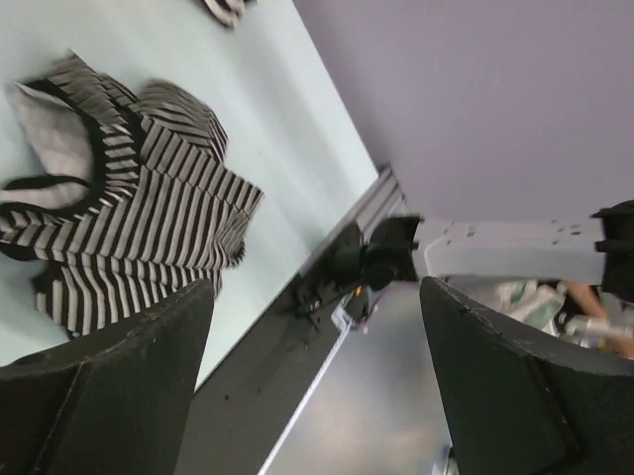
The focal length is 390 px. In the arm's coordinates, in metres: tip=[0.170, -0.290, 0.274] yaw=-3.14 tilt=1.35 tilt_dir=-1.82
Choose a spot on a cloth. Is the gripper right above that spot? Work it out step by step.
Cloth: at (137, 213)
Where the gripper would land: (74, 337)
Error right in the image ~ 0.007 m
Error up in the image ~ 0.094 m
Image right, in the arm's axes = (cos(yaw), sin(yaw)) = (cos(-3.14), sin(-3.14)) = (-1.000, -0.002)
Image up, in the arm's axes = (-sin(yaw), cos(yaw)) = (0.002, -1.000)
Move = error right * image right + error up * image up = 0.007 * (-1.000, -0.002) + 0.094 * (0.002, -1.000) = (-0.007, -0.094) m
Target = tip + move = (0.170, -0.290) + (-0.007, -0.094) = (0.163, -0.384) m
Length of the move = sqrt((-0.007)**2 + (-0.094)**2) = 0.094 m
Lined up (within 0.02 m)? 0.094 >= 0.02, so no
